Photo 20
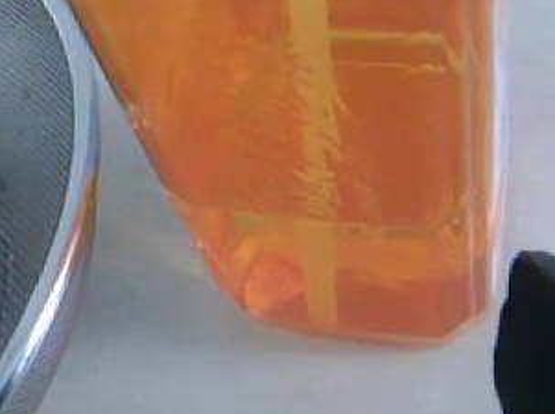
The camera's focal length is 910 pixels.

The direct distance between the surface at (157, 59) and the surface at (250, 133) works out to one inch.
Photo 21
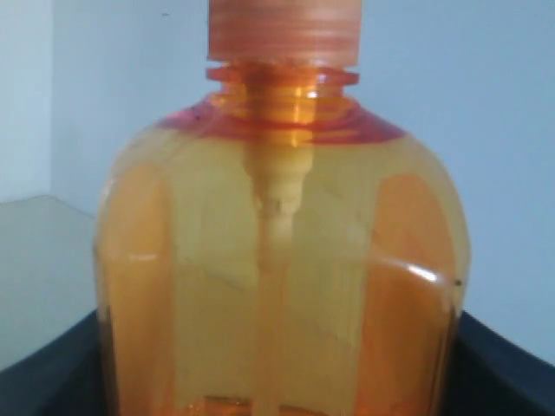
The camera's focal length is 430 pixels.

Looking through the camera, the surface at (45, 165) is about thirty-six inches away.
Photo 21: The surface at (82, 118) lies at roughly thirty-one inches from the camera.
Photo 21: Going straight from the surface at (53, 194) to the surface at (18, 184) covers three inches.
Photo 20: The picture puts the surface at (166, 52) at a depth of seven inches.
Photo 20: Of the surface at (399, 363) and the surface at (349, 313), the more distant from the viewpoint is the surface at (349, 313).
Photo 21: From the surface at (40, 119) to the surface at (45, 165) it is four inches.
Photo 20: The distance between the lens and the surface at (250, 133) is seven inches.
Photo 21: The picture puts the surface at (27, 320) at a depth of twenty-three inches.
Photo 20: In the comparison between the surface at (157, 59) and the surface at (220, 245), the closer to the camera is the surface at (157, 59).
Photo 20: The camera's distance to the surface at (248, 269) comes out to nine inches.
